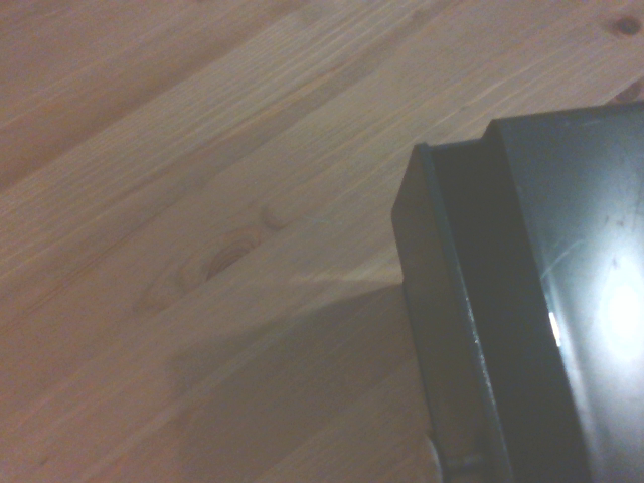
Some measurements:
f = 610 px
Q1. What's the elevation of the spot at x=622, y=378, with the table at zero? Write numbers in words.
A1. six inches

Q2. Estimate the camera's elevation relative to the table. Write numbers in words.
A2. twelve inches

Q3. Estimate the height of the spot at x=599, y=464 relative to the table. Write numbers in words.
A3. six inches

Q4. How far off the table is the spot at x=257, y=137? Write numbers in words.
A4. zero inches

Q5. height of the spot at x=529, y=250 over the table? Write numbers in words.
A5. six inches

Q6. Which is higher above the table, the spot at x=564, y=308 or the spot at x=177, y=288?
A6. the spot at x=564, y=308

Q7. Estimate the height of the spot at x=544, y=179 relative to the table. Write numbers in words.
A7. six inches

